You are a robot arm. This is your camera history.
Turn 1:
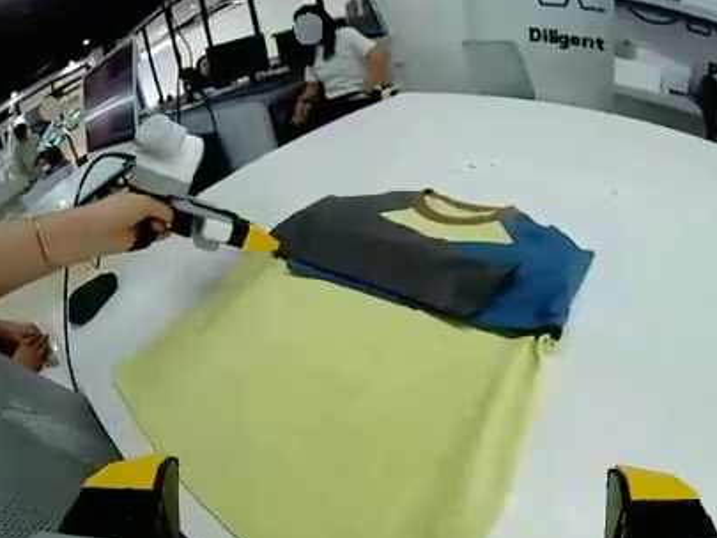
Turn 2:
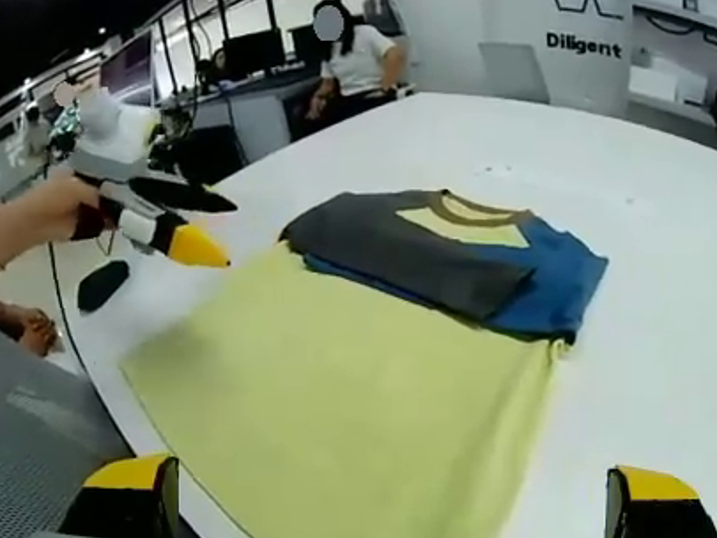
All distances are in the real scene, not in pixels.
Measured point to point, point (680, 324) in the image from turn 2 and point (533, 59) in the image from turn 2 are 2.104 meters apart.
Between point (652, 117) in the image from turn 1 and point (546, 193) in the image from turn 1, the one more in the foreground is point (546, 193) in the image from turn 1.
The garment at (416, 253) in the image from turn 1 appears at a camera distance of 0.381 meters.
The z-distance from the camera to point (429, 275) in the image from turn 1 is 0.349 meters.
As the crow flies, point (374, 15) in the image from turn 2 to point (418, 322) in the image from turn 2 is 2.627 meters.
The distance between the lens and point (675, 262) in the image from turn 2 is 0.315 meters.
